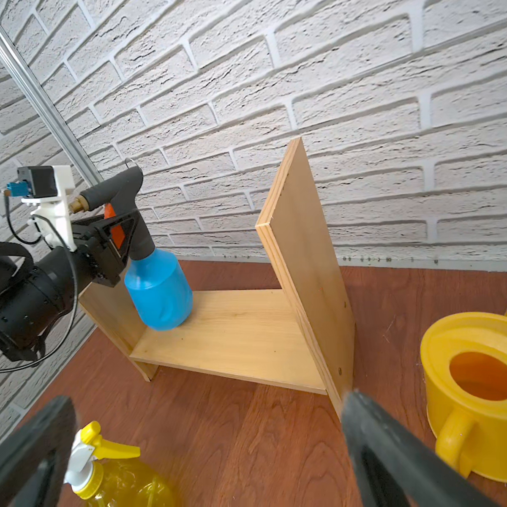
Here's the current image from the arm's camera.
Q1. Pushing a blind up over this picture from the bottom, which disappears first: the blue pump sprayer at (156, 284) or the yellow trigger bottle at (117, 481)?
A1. The yellow trigger bottle.

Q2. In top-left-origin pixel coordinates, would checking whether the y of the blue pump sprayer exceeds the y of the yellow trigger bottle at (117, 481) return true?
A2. No.

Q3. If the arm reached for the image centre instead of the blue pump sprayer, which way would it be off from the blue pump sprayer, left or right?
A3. Right.

